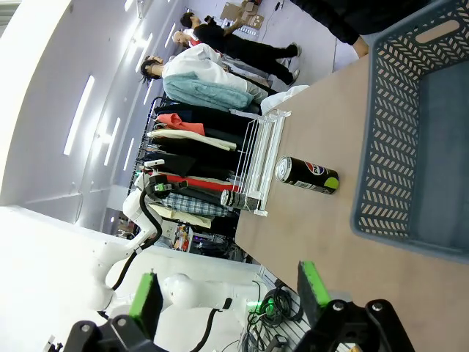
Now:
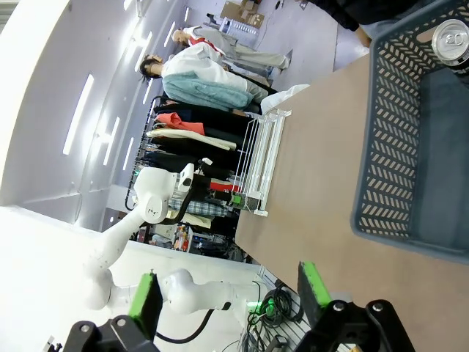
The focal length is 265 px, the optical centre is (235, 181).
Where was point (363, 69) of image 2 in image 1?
[362, 70]
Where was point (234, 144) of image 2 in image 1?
[234, 145]
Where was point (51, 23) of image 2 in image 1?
[52, 23]
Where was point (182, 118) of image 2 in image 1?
[183, 118]
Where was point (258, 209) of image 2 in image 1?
[258, 209]
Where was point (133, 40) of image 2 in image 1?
[134, 41]
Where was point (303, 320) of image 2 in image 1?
[302, 320]
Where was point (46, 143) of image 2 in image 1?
[47, 143]
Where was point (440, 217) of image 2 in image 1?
[439, 217]
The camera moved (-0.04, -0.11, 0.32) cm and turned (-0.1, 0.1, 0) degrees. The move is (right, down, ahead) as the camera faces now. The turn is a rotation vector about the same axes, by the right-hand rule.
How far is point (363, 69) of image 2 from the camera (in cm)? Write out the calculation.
Match in image 1: (362, 70)
Lens distortion: too large to triangulate
Depth ≈ 53.8 cm
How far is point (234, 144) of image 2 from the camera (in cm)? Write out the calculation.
Match in image 1: (234, 145)
Lens distortion: small
Corrected for the turn = (234, 145) rotated by (0.1, -0.1, 0) degrees = (234, 145)
Disparity in y = 145 - 144 = 1 px, too small to triangulate
Depth ≈ 154.1 cm
